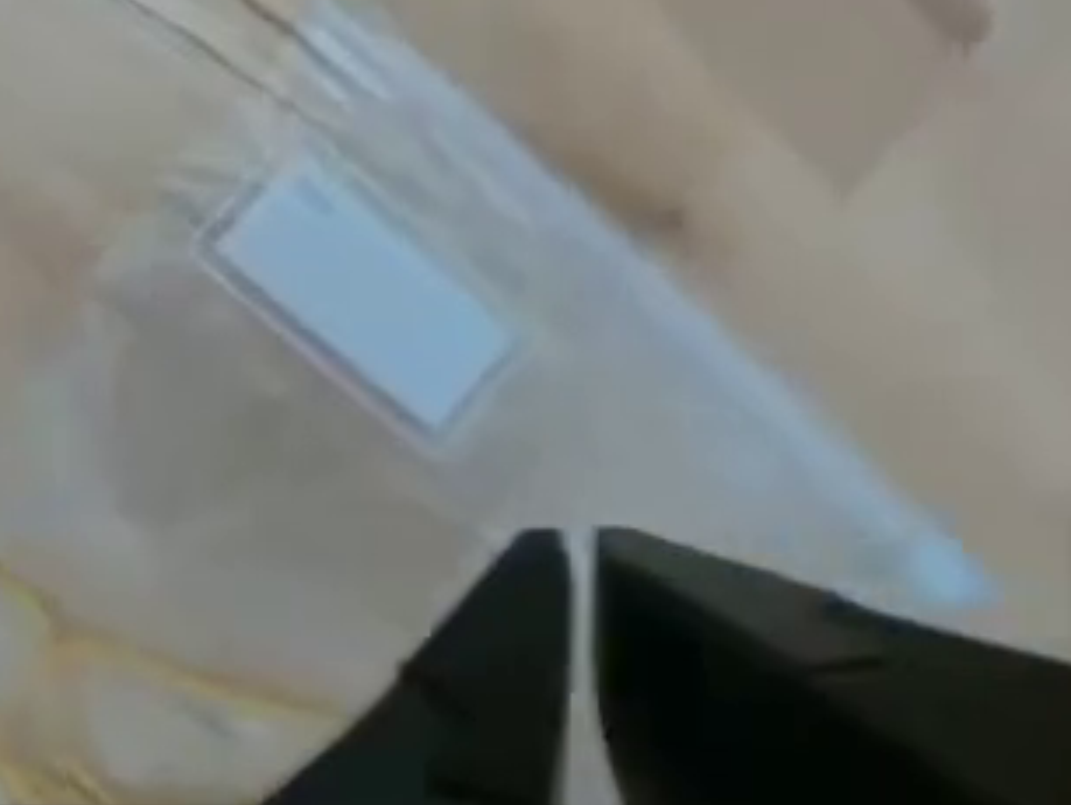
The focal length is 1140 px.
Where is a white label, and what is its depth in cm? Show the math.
Location: (313, 250)
Edges: (255, 201), (473, 392)
Span in pixels = √((473 - 255)² + (392 - 201)²) = 290 px
Actual span ≈ 4.7 cm
Distance from the camera = focal length × actual span / span in pixels = 1140 × 4.7 / 290 = 18.5 cm
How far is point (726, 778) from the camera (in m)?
0.070
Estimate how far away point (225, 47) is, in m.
0.176
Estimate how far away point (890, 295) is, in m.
0.204
